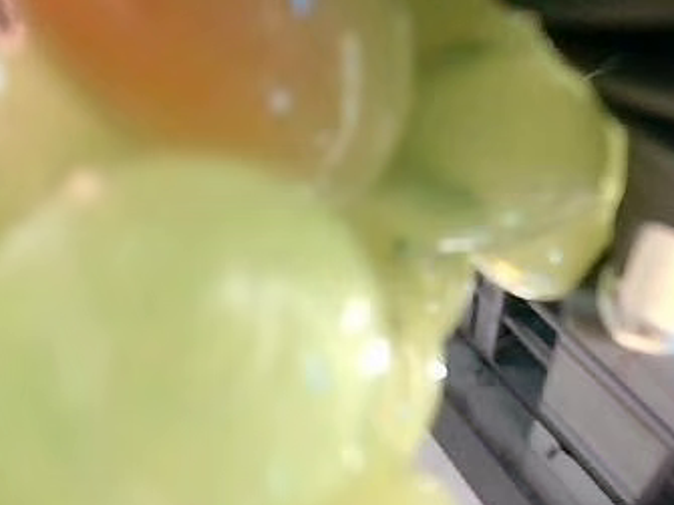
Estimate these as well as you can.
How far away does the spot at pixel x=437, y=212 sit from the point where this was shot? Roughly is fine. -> 6 centimetres
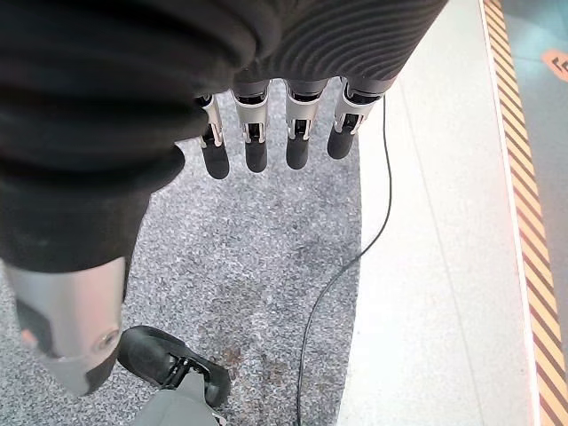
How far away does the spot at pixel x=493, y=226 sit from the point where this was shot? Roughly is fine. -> 72 centimetres
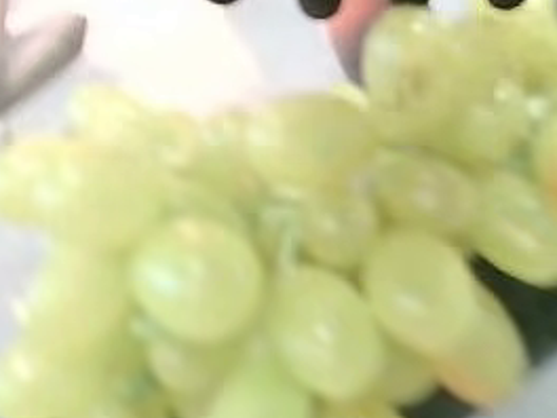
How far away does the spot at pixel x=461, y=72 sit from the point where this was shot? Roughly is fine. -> 15 centimetres
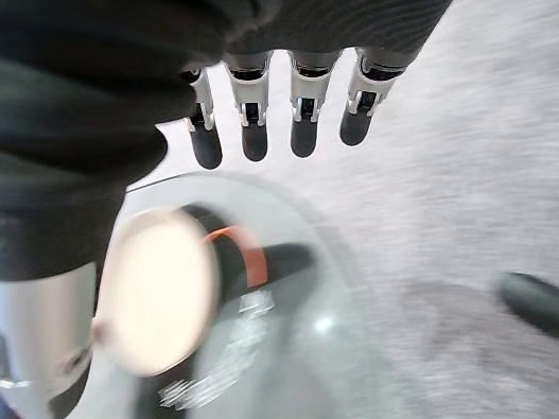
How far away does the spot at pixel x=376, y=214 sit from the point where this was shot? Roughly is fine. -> 70 centimetres
